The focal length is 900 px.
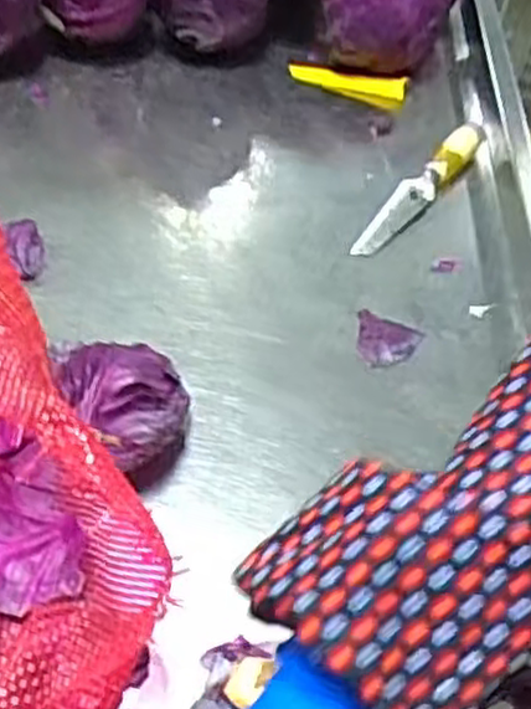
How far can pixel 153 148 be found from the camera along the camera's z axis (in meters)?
0.85

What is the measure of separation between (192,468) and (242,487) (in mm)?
33

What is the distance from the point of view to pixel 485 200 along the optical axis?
0.81 meters

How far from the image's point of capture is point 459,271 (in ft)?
2.42

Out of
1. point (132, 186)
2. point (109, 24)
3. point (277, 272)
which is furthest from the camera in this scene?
point (109, 24)

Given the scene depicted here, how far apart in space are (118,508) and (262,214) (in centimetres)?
41.1

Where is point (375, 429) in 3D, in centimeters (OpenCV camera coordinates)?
(7.2, 5.0, 59.3)

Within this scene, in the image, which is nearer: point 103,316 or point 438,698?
point 438,698

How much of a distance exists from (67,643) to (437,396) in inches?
12.28

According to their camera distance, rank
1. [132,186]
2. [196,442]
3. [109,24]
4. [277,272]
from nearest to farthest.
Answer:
[196,442] < [277,272] < [132,186] < [109,24]

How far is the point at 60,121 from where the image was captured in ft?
2.82

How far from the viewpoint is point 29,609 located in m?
0.44

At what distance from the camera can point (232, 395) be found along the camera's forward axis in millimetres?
604

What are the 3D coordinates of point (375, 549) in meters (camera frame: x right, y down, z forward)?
(0.033, 0.058, 0.266)

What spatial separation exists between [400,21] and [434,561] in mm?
760

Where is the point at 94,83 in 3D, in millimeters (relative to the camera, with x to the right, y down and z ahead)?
(-162, -250, 901)

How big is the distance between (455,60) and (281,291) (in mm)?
467

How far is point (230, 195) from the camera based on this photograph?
2.593 ft

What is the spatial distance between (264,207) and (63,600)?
41.5 cm

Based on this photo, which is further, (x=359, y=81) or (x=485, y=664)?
(x=359, y=81)

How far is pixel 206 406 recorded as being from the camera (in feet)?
1.95

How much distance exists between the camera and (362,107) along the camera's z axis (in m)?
0.91
